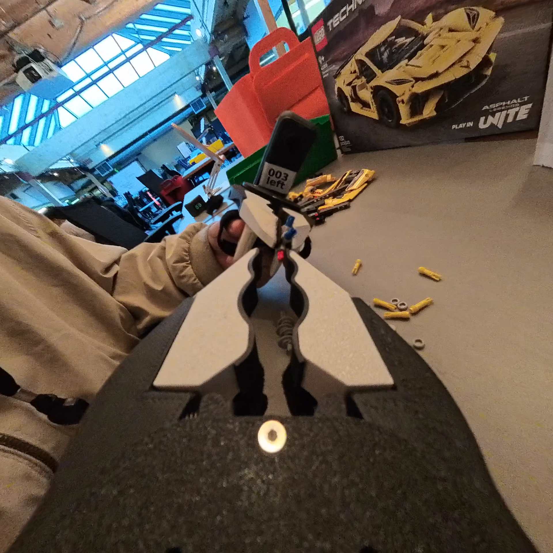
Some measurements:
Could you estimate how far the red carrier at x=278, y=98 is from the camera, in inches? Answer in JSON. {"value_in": 27.5}
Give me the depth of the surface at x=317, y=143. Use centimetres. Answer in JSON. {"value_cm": 57.7}
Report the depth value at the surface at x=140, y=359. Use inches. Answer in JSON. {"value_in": 2.8}
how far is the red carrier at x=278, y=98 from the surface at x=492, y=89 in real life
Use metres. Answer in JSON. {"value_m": 0.561}
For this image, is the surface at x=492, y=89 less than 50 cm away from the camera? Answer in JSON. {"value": true}
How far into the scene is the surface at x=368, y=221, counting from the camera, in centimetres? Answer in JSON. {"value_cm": 33.5}
